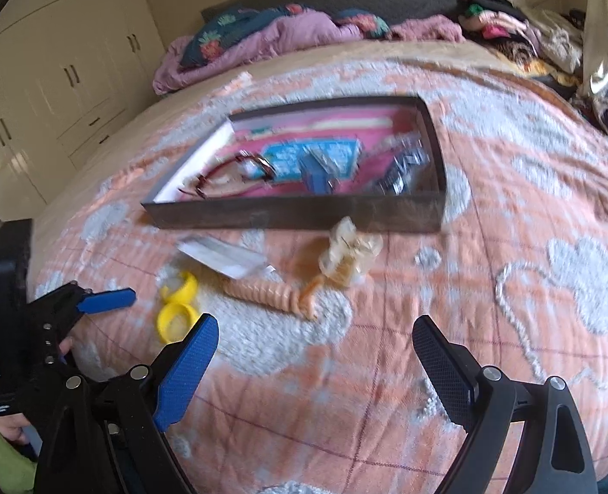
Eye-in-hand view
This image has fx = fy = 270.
What distance is pixel <474, 302> from the camera at? Round it. Reply in plain English.
The distance from the camera to pixel <474, 302> is 6 inches.

Looking at this photo, what's the depth of pixel <199, 428>? Round it. Reply in plain English.
Pixel <199, 428> is at a depth of 5 inches.

Check if pixel <175, 390> is closer to camera than pixel <187, 318>.
Yes

What's the depth to pixel <498, 314>? Round it. Reply in plain English.
Pixel <498, 314> has a depth from the camera of 5 inches.

How far away from the viewer does pixel <355, 85> sit? Round it. Reply in plain English.
By my estimate, pixel <355, 85> is 19 inches from the camera.

From the camera, how far is pixel <370, 51>? Round it. Reply in plain English.
Measured from the camera, pixel <370, 51> is 31 inches away.

Pixel <199, 428> from pixel <498, 314>, distance? Round it. Reply in plain English.
A straight line from pixel <199, 428> to pixel <498, 314> would be 8 inches long.

